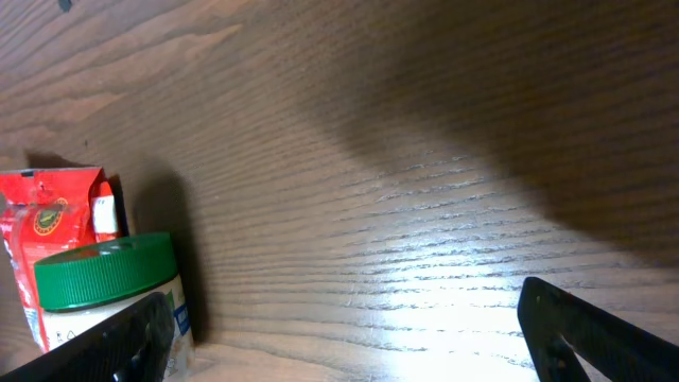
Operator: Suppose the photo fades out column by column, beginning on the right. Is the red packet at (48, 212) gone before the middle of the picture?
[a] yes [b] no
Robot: [b] no
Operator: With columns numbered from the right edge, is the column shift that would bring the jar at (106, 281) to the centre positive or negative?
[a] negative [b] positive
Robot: [a] negative
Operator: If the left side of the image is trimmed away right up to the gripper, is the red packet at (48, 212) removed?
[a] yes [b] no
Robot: [a] yes
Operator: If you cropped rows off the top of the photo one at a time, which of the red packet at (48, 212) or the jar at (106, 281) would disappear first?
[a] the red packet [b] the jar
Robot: [a] the red packet
